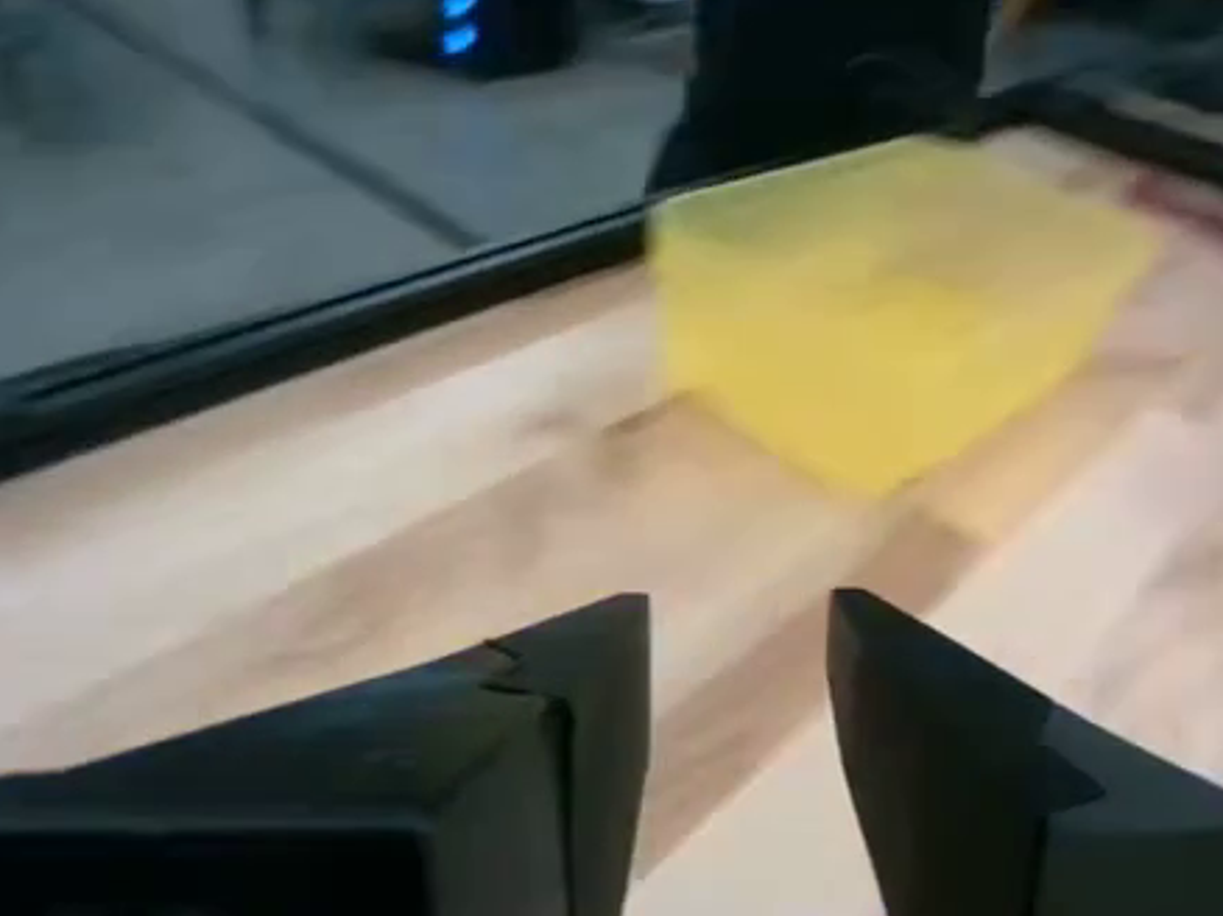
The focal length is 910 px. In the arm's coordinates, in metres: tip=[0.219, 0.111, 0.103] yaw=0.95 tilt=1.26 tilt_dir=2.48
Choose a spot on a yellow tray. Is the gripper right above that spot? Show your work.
Yellow tray: at (897, 283)
Spot straight below the gripper: below the image
Error right in the image ≈ 0.123 m
Error up in the image ≈ 0.336 m
Image right, in the arm's axes = (cos(yaw), sin(yaw)) = (cos(0.95), sin(0.95)) = (0.582, 0.813)
Image up, in the arm's axes = (-sin(yaw), cos(yaw)) = (-0.813, 0.582)
Move = error right × image right + error up × image up = 0.123 × (0.582, 0.813) + 0.336 × (-0.813, 0.582) = (-0.202, 0.296) m
Goal = tip + move = (0.219, 0.111) + (-0.202, 0.296) = (0.017, 0.407) m
Length of the move = √((-0.202)² + 0.296²) = 0.358 m
Lined up (within 0.02 m)? 0.358 ≥ 0.02, so no
